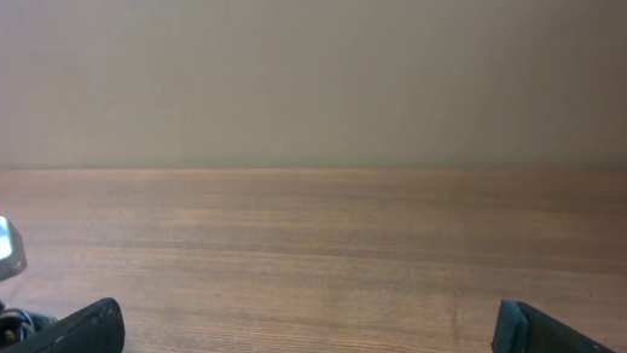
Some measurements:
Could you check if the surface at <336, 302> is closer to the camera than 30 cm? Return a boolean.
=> False
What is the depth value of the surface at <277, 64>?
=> 59 cm.
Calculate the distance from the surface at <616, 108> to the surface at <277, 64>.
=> 48 cm.
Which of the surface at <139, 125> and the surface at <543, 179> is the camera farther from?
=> The surface at <139, 125>.
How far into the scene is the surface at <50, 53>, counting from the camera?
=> 64 cm.
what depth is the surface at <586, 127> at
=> 56 cm.
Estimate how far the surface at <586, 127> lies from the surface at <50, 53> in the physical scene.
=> 84 cm.
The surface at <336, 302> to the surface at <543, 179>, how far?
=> 37 cm.
